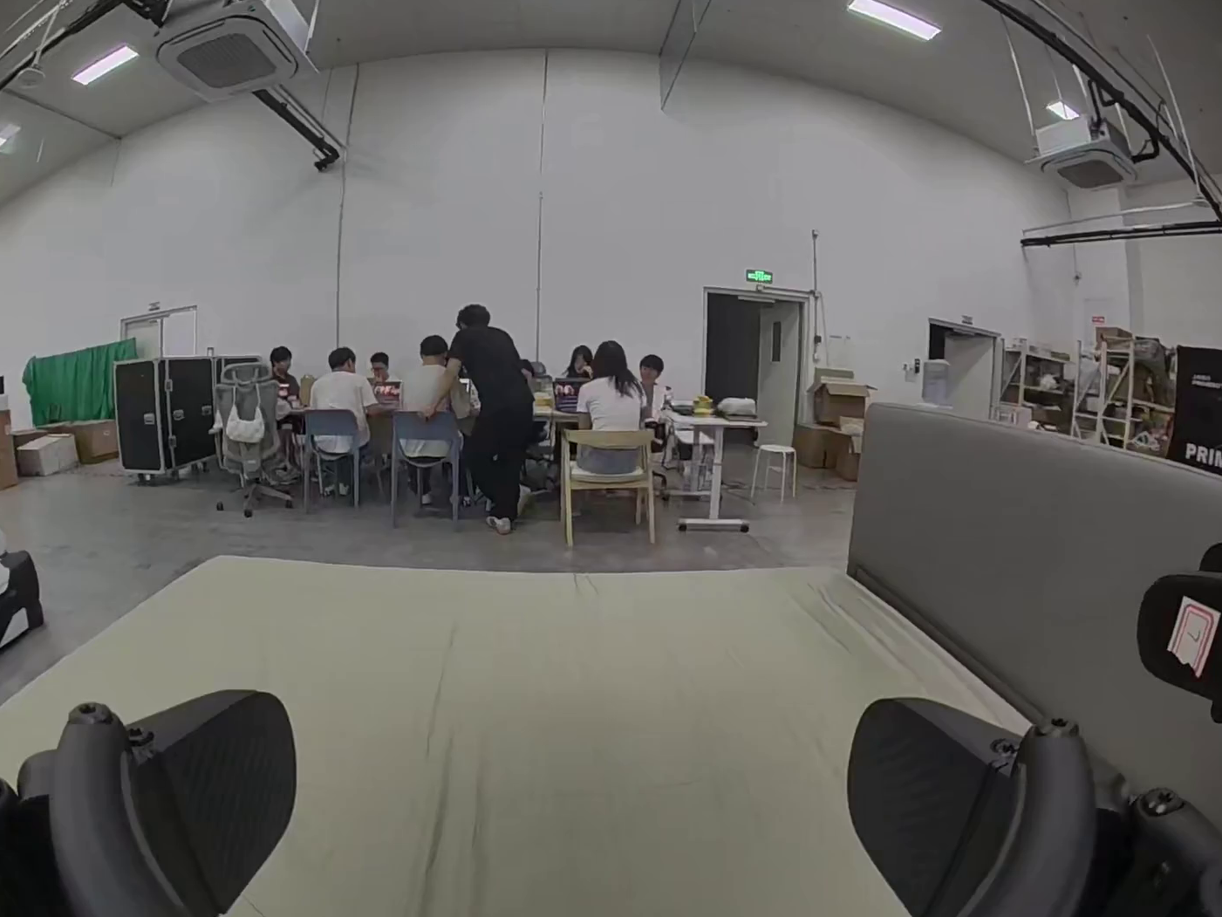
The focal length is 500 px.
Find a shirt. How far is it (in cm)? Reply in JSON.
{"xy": [486, 349], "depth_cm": 292.8}
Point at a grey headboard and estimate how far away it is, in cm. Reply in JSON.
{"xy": [963, 508], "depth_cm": 86.3}
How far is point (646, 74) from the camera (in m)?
5.218
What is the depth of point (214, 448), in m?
4.669
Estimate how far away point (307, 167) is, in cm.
516.7
